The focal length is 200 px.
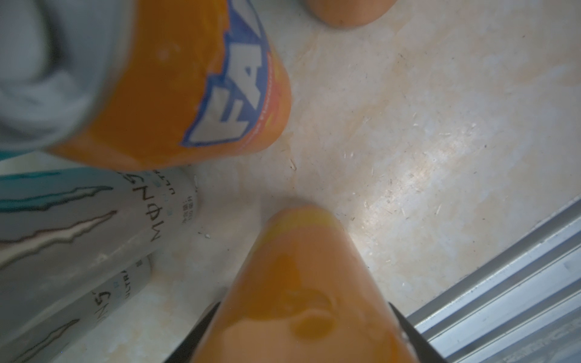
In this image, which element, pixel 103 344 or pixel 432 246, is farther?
pixel 103 344

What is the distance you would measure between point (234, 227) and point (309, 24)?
0.14 metres

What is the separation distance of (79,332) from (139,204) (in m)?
0.09

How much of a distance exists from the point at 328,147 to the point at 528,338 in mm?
204

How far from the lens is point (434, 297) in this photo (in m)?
0.16

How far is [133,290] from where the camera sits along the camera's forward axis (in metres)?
0.16

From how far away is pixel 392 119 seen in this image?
0.425 ft

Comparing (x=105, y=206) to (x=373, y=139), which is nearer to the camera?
(x=105, y=206)

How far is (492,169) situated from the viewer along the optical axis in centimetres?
13.0

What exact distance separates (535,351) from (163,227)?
28.2 cm

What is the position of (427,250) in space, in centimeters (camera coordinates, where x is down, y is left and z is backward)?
(4.0, -9.5, -14.7)

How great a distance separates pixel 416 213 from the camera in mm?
142

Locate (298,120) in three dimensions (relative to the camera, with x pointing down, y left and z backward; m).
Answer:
(-0.044, -0.001, -0.136)

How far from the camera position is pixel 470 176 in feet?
0.43

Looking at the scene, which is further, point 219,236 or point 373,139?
point 219,236

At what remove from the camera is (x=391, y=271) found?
15.4 cm

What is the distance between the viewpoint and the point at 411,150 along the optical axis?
5.21 inches

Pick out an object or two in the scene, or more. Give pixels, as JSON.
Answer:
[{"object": "orange can", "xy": [302, 283]}]
